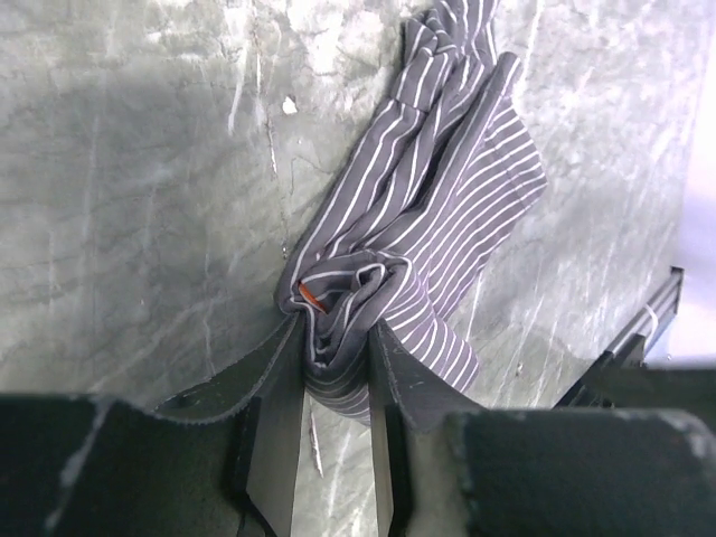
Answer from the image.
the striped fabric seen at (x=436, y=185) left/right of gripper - Right.
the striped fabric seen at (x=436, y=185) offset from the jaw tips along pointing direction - 6 centimetres.
